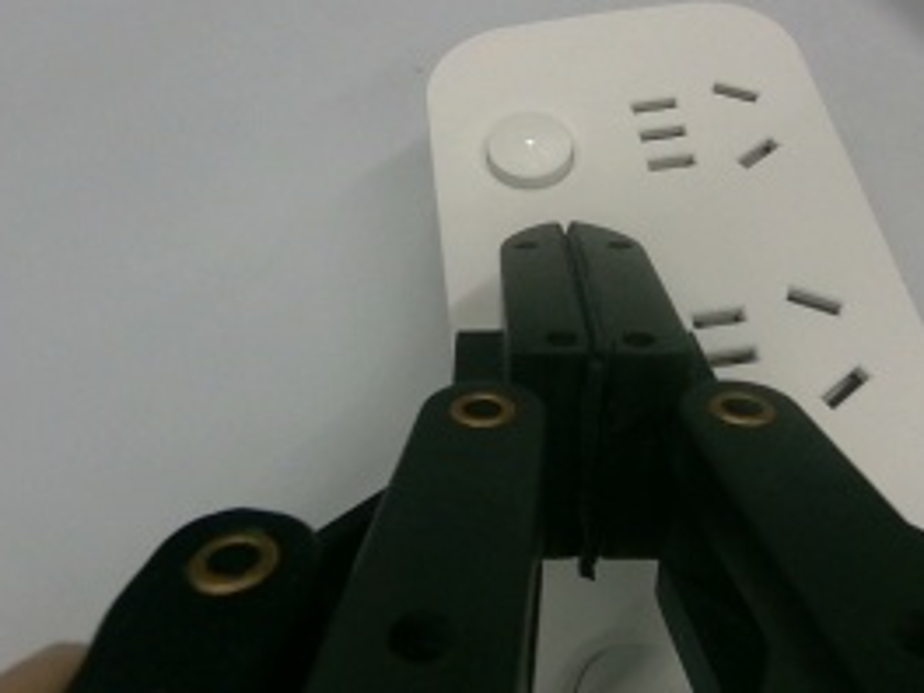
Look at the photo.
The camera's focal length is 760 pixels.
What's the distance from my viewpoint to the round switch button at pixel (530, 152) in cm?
13 cm from the camera.
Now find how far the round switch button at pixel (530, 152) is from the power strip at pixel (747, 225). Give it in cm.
approx 4 cm
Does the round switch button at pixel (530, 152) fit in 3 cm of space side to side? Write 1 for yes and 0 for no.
1
